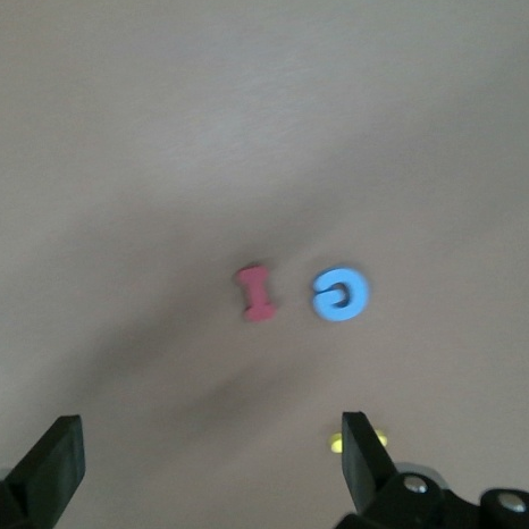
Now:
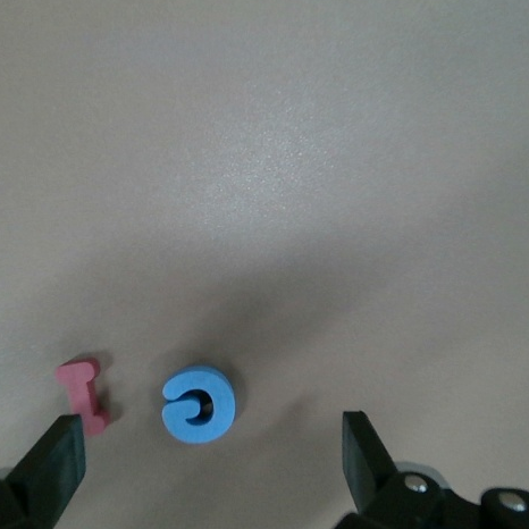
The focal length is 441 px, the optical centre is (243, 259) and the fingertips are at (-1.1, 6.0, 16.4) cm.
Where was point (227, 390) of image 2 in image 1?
[359, 281]
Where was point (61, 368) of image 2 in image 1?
[242, 272]
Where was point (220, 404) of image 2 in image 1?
[356, 291]
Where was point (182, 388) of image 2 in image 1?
[328, 282]
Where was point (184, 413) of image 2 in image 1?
[330, 300]
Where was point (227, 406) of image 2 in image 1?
[361, 292]
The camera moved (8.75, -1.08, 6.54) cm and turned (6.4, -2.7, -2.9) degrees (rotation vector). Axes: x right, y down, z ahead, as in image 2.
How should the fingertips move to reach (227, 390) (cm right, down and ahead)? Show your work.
Match in image 1: (359, 281)
Lens distortion: small
With the camera's turn undone = (359, 281) rotated by (-6.4, 2.7, 2.9) degrees = (381, 338)
Parallax in x = 381 - 227 = 154 px
Pixels from centre = 381 - 243 = 138 px
Depth = (focal length * move right - pixels from centre * move ahead) / parallax = (441 * 8.75 - 138 * 6.54) / 154 = (3858.75 - 902.52) / 154 = 2956.23 / 154 = 19.2 cm
Right of the camera = (x - centre x) * depth / focal length = (227 - 243) * 19.2 / 441 = -0.7 cm
Down from the camera = (y - centre y) * depth / focal length = (390 - 259) * 19.2 / 441 = 5.7 cm
From the fingertips = (right, down, depth) - fingertips = (-0.7, 5.7, 19.2) - (-1.1, 6.0, 16.4) = (0.4, -0.3, 2.8) cm
Between the fingers? no
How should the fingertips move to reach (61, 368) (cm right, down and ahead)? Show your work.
Match in image 1: (242, 272)
Lens distortion: small
With the camera's turn undone = (242, 272) rotated by (-6.4, 2.7, 2.9) degrees = (261, 322)
Parallax in x = 261 - 61 = 200 px
Pixels from centre = 261 - 243 = 18 px
Depth = (focal length * move right - pixels from centre * move ahead) / parallax = (441 * 8.75 - 18 * 6.54) / 200 = (3858.75 - 117.72) / 200 = 3741.03 / 200 = 18.7 cm
Right of the camera = (x - centre x) * depth / focal length = (61 - 243) * 18.7 / 441 = -7.7 cm
Down from the camera = (y - centre y) * depth / focal length = (368 - 259) * 18.7 / 441 = 4.6 cm
From the fingertips = (right, down, depth) - fingertips = (-7.7, 4.6, 18.7) - (-1.1, 6.0, 16.4) = (-6.6, -1.4, 2.3) cm
Between the fingers? no
